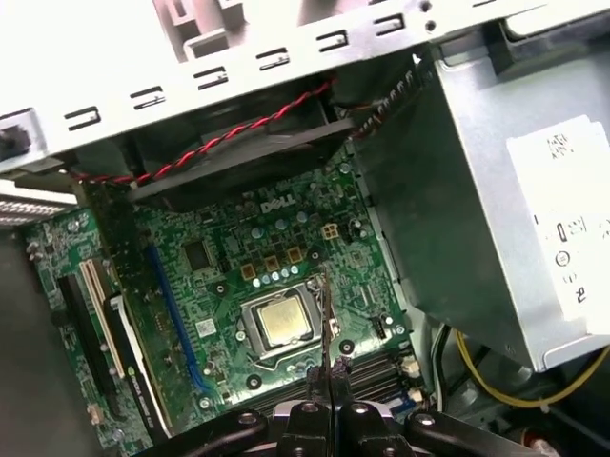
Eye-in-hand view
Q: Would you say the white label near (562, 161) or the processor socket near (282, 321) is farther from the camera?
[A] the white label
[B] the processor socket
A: [B]
